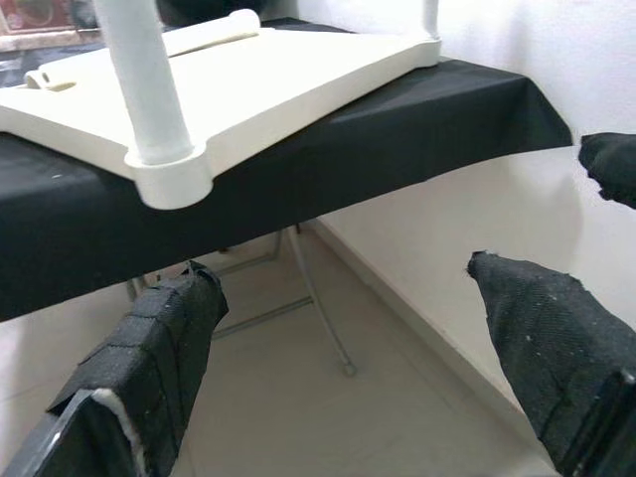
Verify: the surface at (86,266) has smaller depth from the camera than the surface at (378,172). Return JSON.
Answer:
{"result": true}
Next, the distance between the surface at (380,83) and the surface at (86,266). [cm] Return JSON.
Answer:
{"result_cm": 40.4}
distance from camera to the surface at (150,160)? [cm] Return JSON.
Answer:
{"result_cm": 29.7}
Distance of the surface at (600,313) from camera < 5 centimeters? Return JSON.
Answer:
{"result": false}
